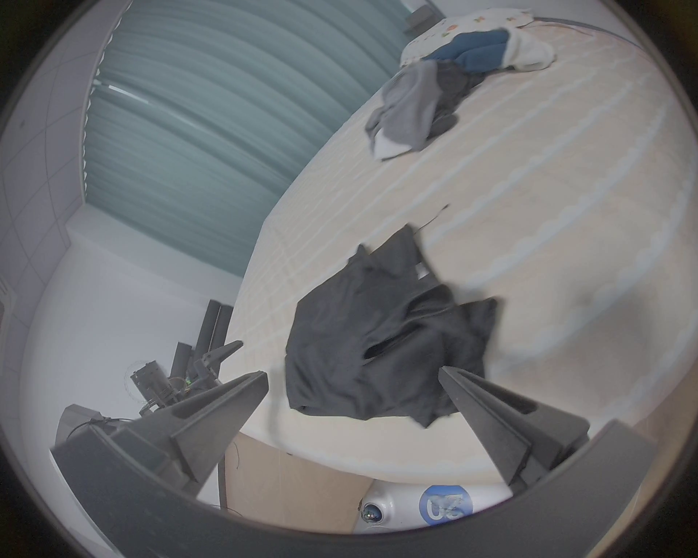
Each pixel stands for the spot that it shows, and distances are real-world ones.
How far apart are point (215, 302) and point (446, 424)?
2.676 metres

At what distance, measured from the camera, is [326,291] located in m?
0.310

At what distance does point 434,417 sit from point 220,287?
2.778 meters

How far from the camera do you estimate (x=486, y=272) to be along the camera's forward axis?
0.500ft

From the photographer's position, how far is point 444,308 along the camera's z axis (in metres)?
0.159

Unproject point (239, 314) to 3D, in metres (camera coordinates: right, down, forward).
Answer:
(-0.530, 0.168, 0.831)

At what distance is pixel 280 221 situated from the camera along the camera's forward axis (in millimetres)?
934

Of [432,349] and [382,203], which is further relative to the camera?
[382,203]

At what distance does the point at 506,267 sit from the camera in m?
0.139

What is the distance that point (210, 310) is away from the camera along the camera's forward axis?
2009 mm

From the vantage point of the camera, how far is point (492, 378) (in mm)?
116

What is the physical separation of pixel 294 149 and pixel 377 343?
1655 mm

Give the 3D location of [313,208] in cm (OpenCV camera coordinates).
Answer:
(-11.5, -23.1, 58.8)

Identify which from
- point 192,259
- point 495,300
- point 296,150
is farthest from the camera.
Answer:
point 192,259

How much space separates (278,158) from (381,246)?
1597 millimetres

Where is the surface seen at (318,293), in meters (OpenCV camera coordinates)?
(-0.054, 0.025, 0.330)

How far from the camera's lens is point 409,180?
28.7 centimetres

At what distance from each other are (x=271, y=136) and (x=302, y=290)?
1491 millimetres

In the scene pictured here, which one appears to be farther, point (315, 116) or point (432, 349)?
point (315, 116)

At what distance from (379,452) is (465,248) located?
233 millimetres

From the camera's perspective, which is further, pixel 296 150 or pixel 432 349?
pixel 296 150

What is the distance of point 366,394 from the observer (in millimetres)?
178

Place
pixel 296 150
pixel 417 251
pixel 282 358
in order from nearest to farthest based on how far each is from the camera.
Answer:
pixel 417 251, pixel 282 358, pixel 296 150
